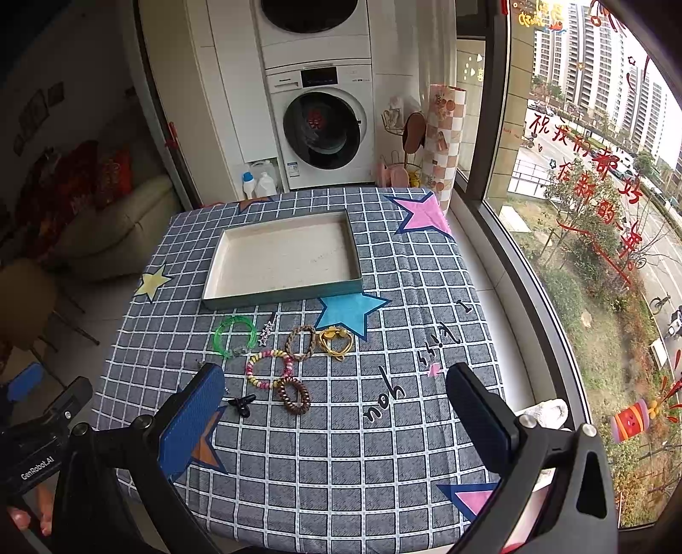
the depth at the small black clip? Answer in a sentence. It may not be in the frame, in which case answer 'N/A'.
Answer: The distance between the lens and the small black clip is 13 inches.
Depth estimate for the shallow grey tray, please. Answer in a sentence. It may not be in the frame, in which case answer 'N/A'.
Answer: Along the camera's viewing axis, the shallow grey tray is 17 inches out.
